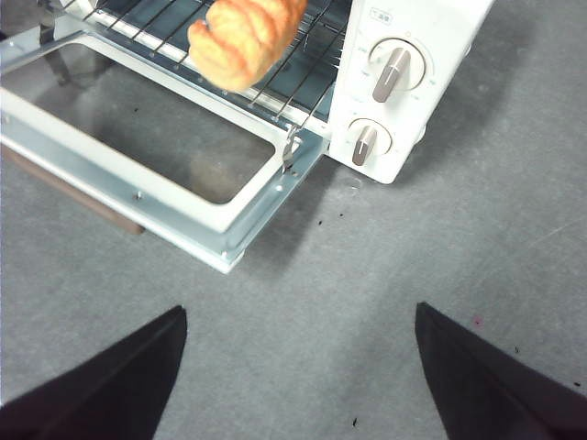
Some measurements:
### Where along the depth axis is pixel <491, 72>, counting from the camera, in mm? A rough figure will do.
480

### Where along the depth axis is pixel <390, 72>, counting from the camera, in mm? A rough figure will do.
248

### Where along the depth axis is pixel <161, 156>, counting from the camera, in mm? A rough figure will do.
396

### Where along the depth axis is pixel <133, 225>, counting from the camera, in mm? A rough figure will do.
333

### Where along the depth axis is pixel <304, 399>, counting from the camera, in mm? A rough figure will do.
315

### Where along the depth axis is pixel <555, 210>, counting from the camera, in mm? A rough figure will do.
407

